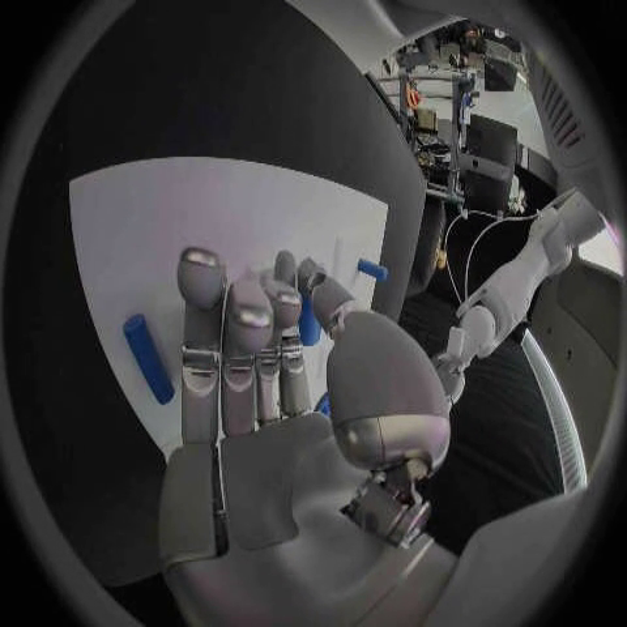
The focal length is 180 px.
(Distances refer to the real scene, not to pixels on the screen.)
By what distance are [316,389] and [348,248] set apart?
0.614 feet

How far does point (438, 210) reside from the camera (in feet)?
3.307

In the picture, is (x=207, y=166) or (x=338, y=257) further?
(x=338, y=257)

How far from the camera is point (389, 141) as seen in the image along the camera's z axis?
9.06 inches

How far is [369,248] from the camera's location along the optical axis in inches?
10.43

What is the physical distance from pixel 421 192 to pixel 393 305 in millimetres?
321

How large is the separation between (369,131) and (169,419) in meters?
0.349

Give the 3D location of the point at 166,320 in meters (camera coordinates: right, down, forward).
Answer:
(-0.094, 0.004, 0.093)

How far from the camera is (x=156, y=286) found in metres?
0.083

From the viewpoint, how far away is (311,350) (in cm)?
23.3

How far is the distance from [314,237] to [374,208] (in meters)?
0.139

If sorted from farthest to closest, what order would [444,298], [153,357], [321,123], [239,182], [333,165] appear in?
1. [444,298]
2. [333,165]
3. [321,123]
4. [239,182]
5. [153,357]

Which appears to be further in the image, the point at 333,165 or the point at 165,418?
the point at 333,165

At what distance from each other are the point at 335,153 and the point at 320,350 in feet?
0.668

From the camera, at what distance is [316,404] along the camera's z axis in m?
0.306

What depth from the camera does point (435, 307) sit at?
6.734 ft

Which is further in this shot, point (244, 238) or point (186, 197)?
point (244, 238)

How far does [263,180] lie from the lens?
11.4 centimetres

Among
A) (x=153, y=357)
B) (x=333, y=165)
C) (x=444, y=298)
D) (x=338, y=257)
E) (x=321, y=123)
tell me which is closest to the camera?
(x=153, y=357)

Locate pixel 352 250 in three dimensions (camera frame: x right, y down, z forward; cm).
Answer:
(5.8, -6.8, 22.5)

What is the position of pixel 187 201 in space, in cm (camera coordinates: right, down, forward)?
(-7.3, -5.4, 8.3)

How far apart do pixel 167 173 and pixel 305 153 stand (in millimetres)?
114

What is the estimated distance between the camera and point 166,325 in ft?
0.309
